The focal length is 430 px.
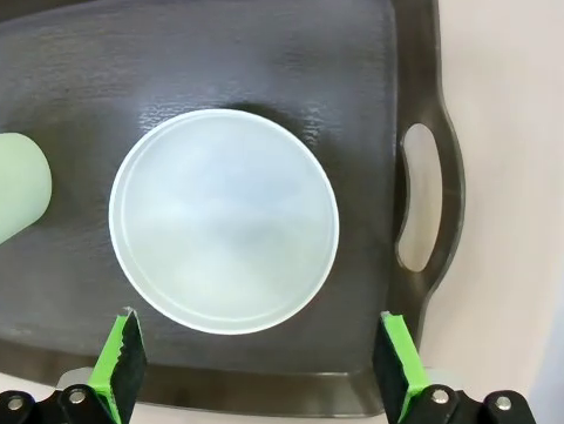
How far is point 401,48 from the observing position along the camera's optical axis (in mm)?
223

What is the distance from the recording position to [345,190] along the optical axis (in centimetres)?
24.8

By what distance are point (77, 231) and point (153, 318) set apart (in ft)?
0.26

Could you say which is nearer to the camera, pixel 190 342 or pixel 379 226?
pixel 379 226

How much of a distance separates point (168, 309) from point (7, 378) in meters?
0.23

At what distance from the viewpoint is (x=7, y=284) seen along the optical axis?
0.28m

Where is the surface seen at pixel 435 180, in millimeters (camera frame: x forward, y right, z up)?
(224, 85, 17)

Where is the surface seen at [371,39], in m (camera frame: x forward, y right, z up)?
(0.226, 0.052, 0.097)

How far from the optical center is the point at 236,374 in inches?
11.18

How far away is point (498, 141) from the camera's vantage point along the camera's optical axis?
9.35 inches

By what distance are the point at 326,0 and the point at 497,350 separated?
0.26 meters

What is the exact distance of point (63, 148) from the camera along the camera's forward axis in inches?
9.85

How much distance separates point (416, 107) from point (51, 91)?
22.5cm

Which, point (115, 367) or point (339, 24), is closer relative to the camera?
point (115, 367)

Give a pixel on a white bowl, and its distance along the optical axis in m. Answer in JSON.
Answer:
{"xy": [225, 220], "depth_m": 0.246}

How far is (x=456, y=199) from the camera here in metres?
0.21

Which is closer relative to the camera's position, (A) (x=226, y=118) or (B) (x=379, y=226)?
(A) (x=226, y=118)

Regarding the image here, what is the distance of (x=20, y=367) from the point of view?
28.0cm
